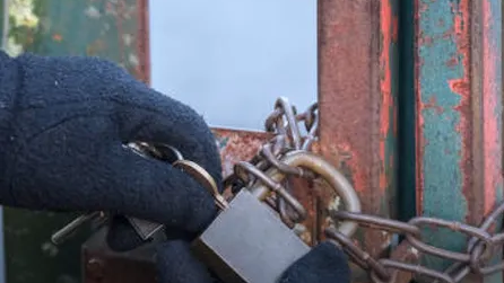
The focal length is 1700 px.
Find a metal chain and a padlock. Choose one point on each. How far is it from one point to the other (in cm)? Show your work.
Metal chain: at (411, 231), depth ≈ 111.3 cm
Padlock: at (260, 228), depth ≈ 108.7 cm
Gap across the image ≈ 9.9 cm
Depth gap = 111.3 - 108.7 = 2.6 cm
Distance = √(gap across the image² + depth gap²) = √(9.9² + 2.6²) = 10.2 cm
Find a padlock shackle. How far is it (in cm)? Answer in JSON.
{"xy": [322, 174], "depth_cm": 116.0}
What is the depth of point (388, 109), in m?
1.179
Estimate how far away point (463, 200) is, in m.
1.165
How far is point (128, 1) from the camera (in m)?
1.392
